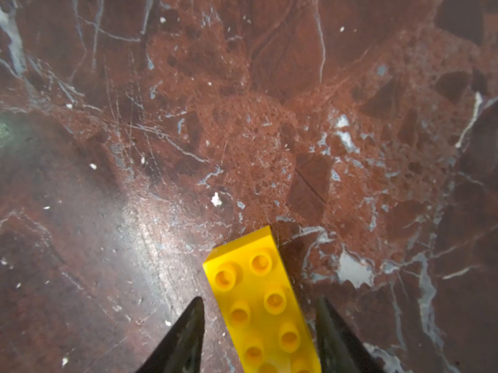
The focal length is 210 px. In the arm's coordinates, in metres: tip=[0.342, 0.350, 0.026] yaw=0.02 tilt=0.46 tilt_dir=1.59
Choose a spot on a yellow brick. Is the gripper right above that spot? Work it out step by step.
Yellow brick: at (245, 271)
Spot straight below the gripper: (260, 306)
Gap right in the image ≈ -0.007 m
Gap up in the image ≈ 0.015 m
Image right, in the arm's axes = (cos(yaw), sin(yaw)) = (cos(0.02), sin(0.02)) = (1.000, 0.020)
Image up, in the arm's axes = (-sin(yaw), cos(yaw)) = (-0.020, 1.000)
Move = gap right × image right + gap up × image up = -0.007 × (1.000, 0.020) + 0.015 × (-0.020, 1.000) = (-0.007, 0.015) m
Target = tip + move = (0.342, 0.350) + (-0.007, 0.015) = (0.335, 0.365) m
Length of the move = √((-0.007)² + 0.015²) = 0.017 m
Lined up (within 0.02 m)? 0.017 < 0.02, so yes
